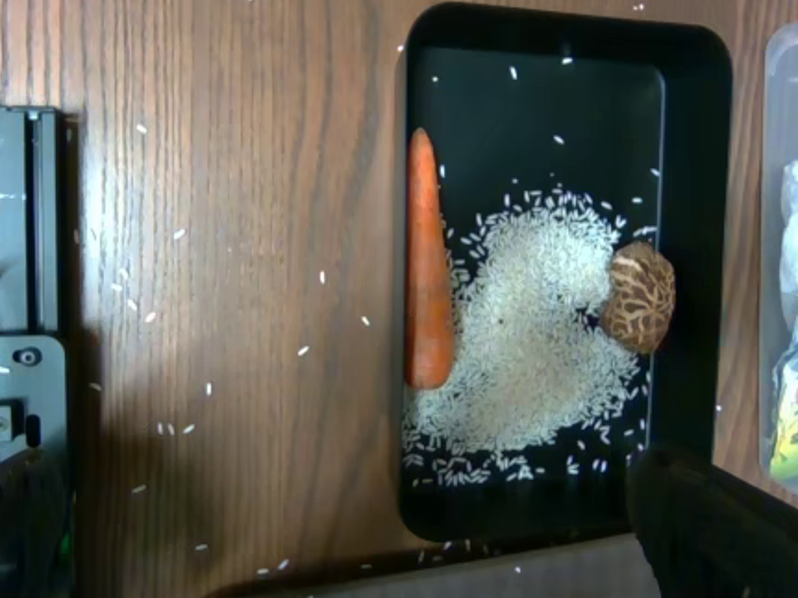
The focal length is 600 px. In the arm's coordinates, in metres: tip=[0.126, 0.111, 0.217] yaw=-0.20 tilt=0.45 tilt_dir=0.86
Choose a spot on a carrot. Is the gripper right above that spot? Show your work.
Carrot: pixel (430, 308)
Where the gripper would land: (245, 300)
Offset right in the picture ~ 0.092 m
Offset up in the picture ~ -0.002 m
Picture right, in the arm's axes = (cos(yaw), sin(yaw)) = (cos(-0.20), sin(-0.20)) = (0.980, -0.199)
Picture up, in the arm's axes = (-sin(yaw), cos(yaw)) = (0.199, 0.980)
Move = offset right * picture right + offset up * picture up = 0.092 * (0.980, -0.199) + (-0.002) * (0.199, 0.980) = (0.090, -0.020) m
Target = tip + move = (0.126, 0.111) + (0.090, -0.020) = (0.216, 0.091) m
Distance to move = sqrt(0.090**2 + (-0.020)**2) = 0.092 m
Lined up (within 0.02 m)? 0.092 >= 0.02, so no
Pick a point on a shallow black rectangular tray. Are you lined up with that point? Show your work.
Shallow black rectangular tray: pixel (632, 100)
Where the gripper would land: (245, 300)
Offset right in the picture ~ 0.222 m
Offset up in the picture ~ 0.116 m
Picture right, in the arm's axes = (cos(yaw), sin(yaw)) = (cos(-0.20), sin(-0.20)) = (0.980, -0.199)
Picture up, in the arm's axes = (-sin(yaw), cos(yaw)) = (0.199, 0.980)
Move = offset right * picture right + offset up * picture up = 0.222 * (0.980, -0.199) + 0.116 * (0.199, 0.980) = (0.241, 0.070) m
Target = tip + move = (0.126, 0.111) + (0.241, 0.070) = (0.367, 0.181) m
Distance to move = sqrt(0.241**2 + 0.070**2) = 0.251 m
Lined up (within 0.02 m)? 0.251 >= 0.02, so no
